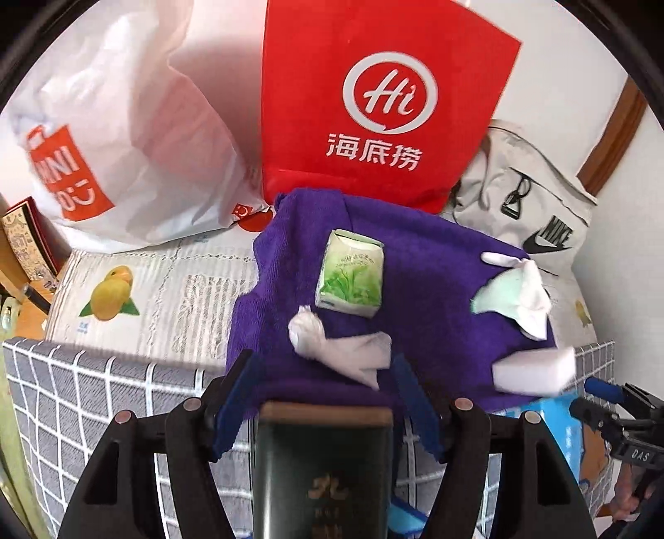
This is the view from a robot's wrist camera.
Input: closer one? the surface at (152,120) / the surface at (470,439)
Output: The surface at (470,439).
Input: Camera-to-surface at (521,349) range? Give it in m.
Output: Roughly 0.232 m.
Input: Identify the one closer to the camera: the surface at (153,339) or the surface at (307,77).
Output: The surface at (307,77).
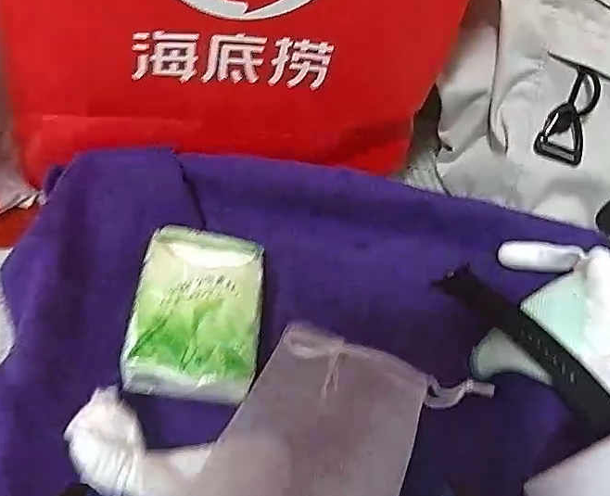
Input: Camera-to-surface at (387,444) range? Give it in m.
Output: Roughly 0.234 m.
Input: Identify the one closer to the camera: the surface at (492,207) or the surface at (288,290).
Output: The surface at (288,290).
